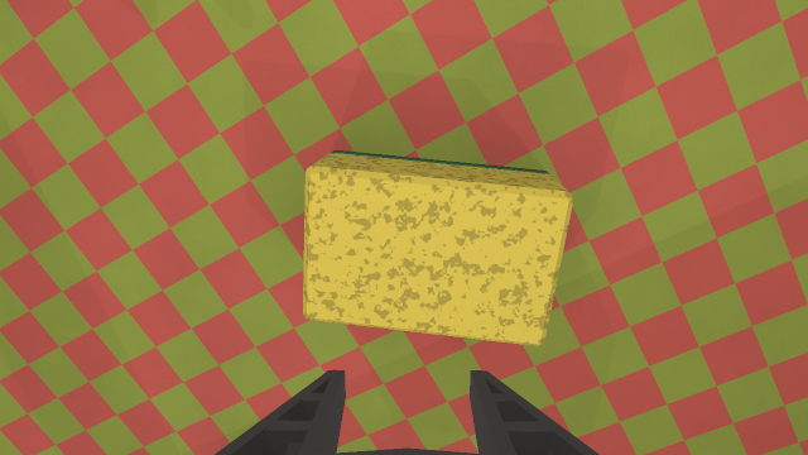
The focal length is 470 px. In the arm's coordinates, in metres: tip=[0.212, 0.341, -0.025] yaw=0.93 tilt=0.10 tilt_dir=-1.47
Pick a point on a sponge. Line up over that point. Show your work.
Sponge: at (433, 245)
Where the gripper would land: (419, 282)
Offset right in the picture ≈ 0.004 m
Offset up in the picture ≈ 0.013 m
Picture right, in the arm's axes = (cos(yaw), sin(yaw)) = (cos(0.93), sin(0.93)) = (0.598, 0.802)
Picture up, in the arm's axes = (-sin(yaw), cos(yaw)) = (-0.802, 0.598)
Move = offset right * picture right + offset up * picture up = 0.004 * (0.598, 0.802) + 0.013 * (-0.802, 0.598) = (-0.008, 0.011) m
New position = tip + move = (0.212, 0.341) + (-0.008, 0.011) = (0.204, 0.352) m
Distance to move = sqrt((-0.008)^2 + 0.011^2) = 0.014 m
Lined up before the move (within 0.02 m)? 0.014 < 0.02, so yes
